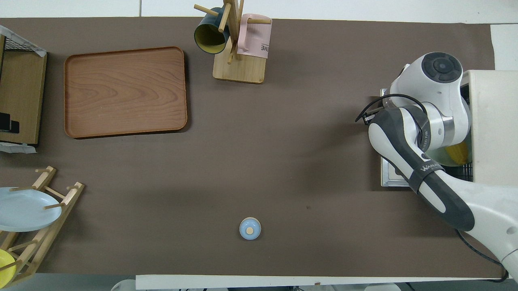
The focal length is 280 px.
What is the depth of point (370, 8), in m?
0.893
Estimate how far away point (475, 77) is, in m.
0.667
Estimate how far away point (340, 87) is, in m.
0.875
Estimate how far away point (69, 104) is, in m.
0.853
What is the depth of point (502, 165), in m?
0.650
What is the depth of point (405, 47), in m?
0.882
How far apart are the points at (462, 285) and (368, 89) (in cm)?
142.7
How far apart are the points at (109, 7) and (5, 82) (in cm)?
39.3
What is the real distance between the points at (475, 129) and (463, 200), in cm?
35.3
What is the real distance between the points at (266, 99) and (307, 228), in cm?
41.6
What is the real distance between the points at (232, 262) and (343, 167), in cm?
43.9
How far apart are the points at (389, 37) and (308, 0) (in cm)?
28.2
